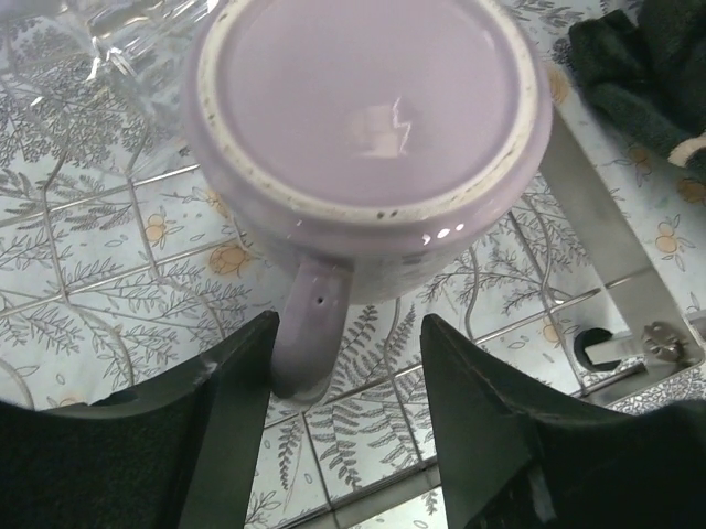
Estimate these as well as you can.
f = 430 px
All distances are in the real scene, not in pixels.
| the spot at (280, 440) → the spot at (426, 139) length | 16cm. |
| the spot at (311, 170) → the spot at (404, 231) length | 3cm. |
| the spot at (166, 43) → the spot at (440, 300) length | 24cm. |
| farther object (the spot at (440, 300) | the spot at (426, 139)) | The spot at (440, 300). |
